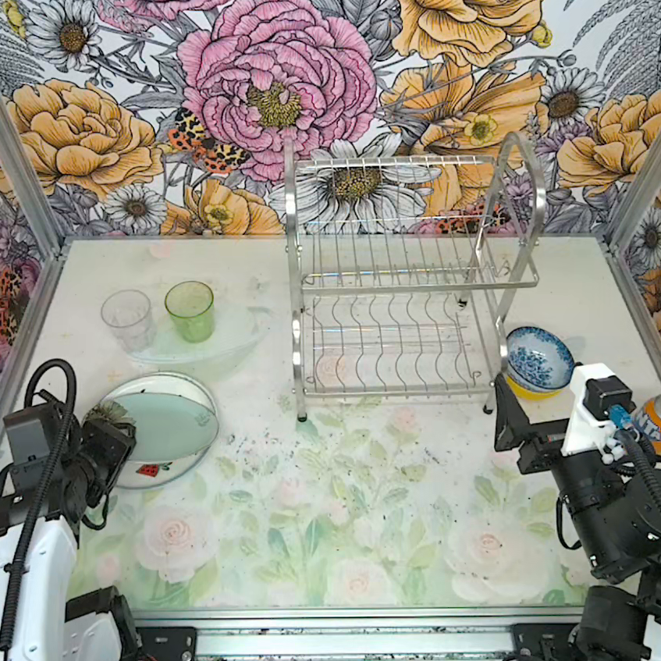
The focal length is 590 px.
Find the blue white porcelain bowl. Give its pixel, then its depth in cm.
(536, 358), 100.6 cm
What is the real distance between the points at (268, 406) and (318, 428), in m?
0.093
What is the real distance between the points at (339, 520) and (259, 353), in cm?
32.7
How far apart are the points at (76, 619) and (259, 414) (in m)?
0.405
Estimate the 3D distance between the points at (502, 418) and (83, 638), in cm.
49.2
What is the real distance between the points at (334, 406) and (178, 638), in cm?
40.1
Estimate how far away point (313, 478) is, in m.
0.912
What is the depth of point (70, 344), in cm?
107.7
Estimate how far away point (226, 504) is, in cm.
89.0
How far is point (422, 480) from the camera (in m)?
0.911
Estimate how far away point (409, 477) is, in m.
0.915
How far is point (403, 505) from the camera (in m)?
0.885
